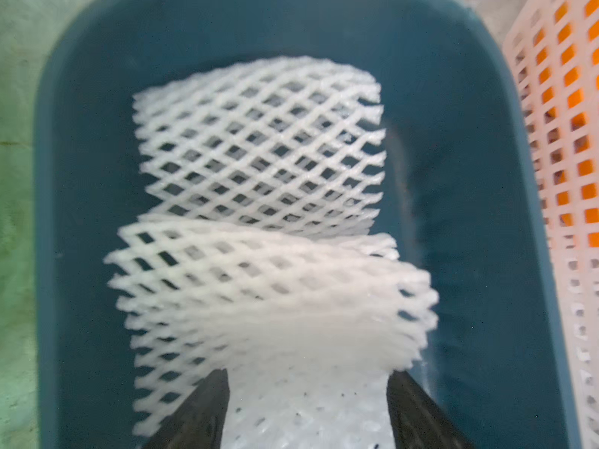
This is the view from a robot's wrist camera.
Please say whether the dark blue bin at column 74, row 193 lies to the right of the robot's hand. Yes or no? no
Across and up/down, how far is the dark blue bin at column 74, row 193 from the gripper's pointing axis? It's 7.4 cm left and 6.2 cm up in the gripper's frame.
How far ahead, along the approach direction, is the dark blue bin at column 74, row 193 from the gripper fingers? Close to 1.3 cm.
